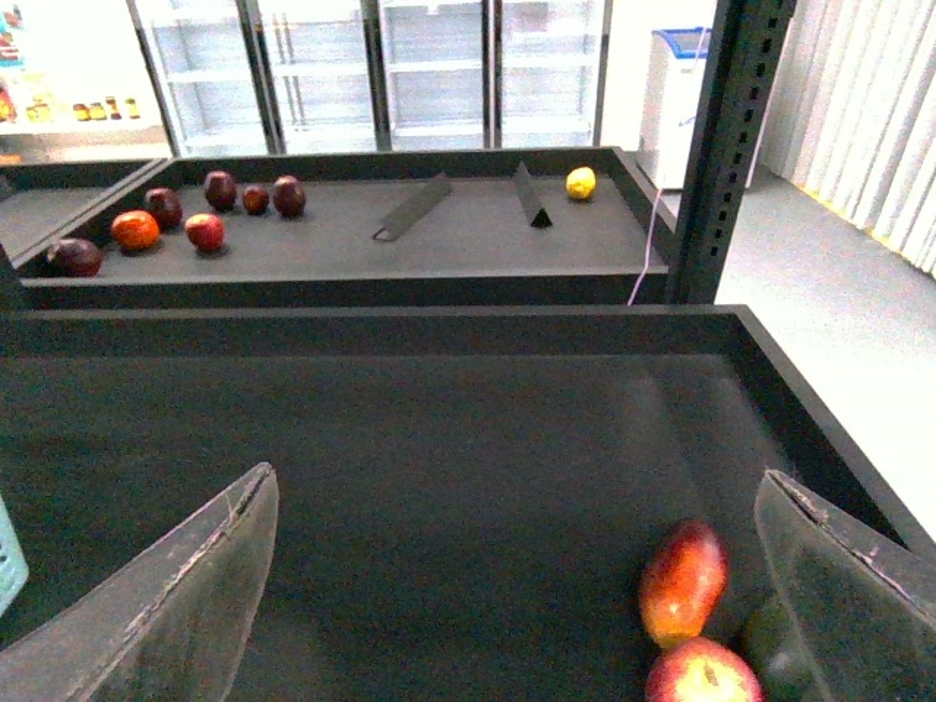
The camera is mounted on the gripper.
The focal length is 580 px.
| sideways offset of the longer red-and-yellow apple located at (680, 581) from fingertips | 6.5 inches to the right |
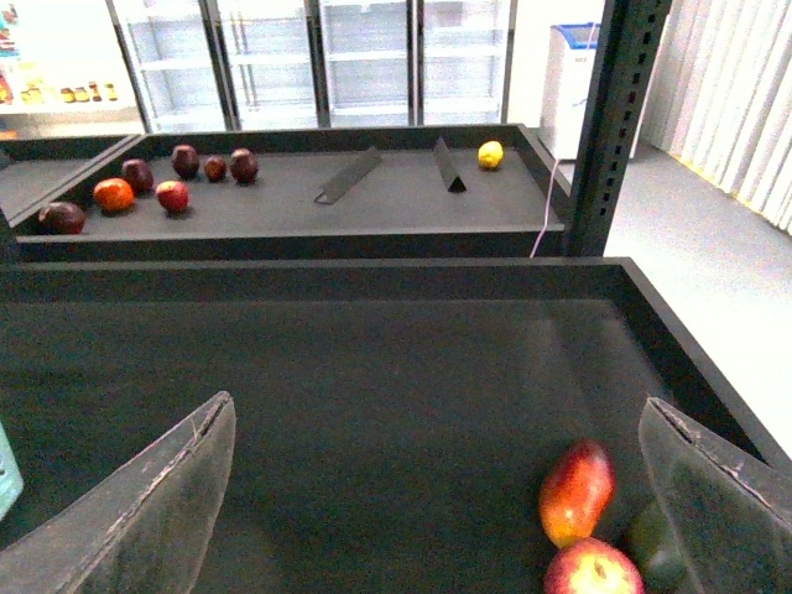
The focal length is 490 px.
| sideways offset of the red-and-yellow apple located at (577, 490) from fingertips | 6.5 inches to the right |
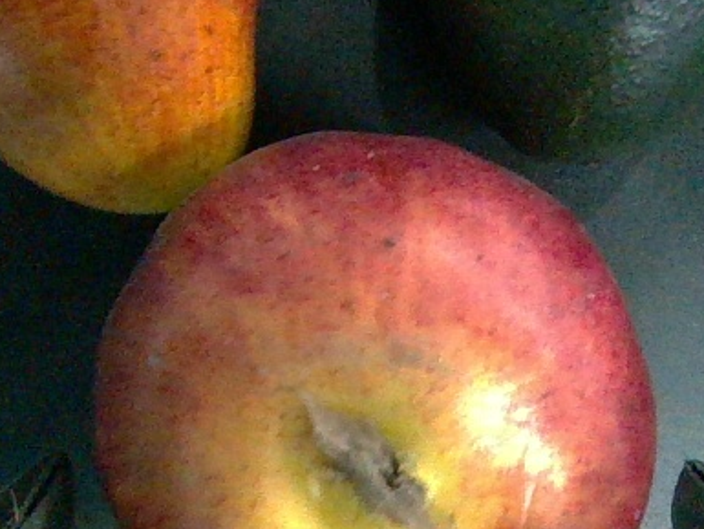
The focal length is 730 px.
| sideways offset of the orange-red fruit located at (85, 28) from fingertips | 1.5 inches to the left |
